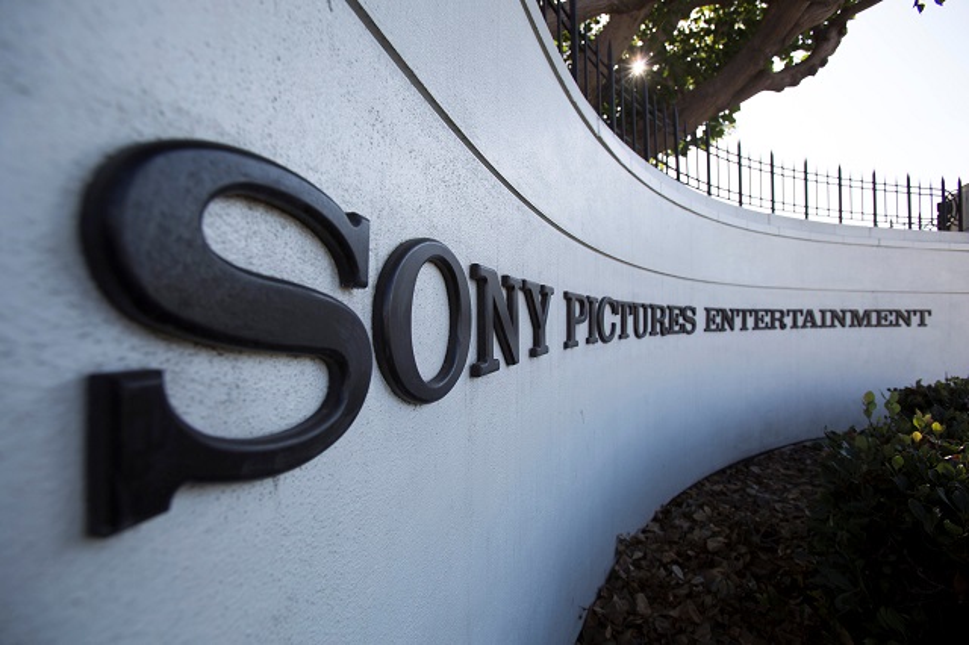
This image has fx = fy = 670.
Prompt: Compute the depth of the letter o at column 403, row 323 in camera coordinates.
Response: about 1.26 meters

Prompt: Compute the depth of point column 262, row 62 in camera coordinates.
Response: about 0.96 meters

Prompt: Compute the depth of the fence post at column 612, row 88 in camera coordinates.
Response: about 3.54 meters

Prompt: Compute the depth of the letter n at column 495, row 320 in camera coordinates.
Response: about 1.80 meters

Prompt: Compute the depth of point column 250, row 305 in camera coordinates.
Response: about 0.89 meters

